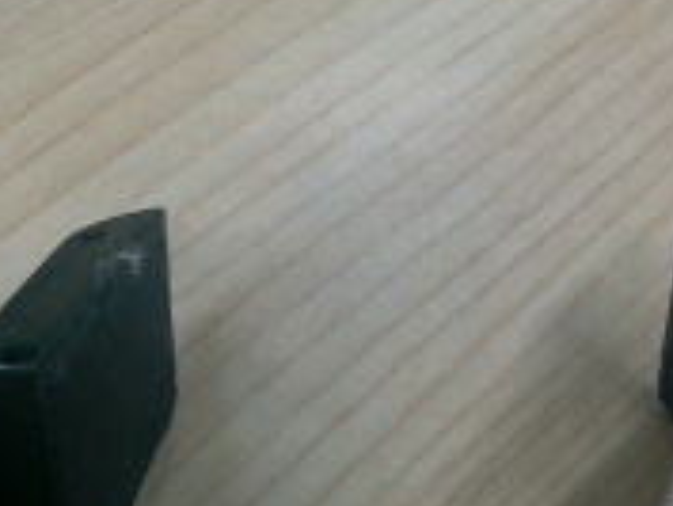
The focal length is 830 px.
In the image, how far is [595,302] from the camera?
0.372ft

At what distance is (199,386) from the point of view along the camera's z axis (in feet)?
0.345

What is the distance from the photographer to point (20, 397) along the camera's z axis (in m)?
0.063

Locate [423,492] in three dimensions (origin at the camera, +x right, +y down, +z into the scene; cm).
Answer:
(1.1, 2.9, 10.0)

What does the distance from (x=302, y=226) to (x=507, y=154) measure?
34mm

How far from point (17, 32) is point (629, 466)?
0.366 feet

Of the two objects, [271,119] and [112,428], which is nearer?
[112,428]

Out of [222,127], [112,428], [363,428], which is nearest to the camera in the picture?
[112,428]

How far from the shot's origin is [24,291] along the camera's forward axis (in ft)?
0.246

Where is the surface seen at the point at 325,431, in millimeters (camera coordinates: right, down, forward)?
(-1, 22, 103)

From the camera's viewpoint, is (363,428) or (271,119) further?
(271,119)

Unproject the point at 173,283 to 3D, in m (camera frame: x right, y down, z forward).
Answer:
(-0.022, 0.004, 0.112)

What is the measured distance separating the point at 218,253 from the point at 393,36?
4.9 centimetres

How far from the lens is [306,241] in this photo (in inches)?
4.57

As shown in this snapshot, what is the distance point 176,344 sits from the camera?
0.108 m

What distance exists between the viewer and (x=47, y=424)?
0.064m

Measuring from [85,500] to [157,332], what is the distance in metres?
0.020

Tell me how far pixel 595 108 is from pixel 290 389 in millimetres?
66

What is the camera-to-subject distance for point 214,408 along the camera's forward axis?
0.104 meters

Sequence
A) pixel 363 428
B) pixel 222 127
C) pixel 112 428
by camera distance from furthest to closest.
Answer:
1. pixel 222 127
2. pixel 363 428
3. pixel 112 428

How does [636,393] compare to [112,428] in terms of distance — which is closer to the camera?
[112,428]

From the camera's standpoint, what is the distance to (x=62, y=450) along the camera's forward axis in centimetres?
6.6

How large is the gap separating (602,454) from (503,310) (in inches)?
0.88
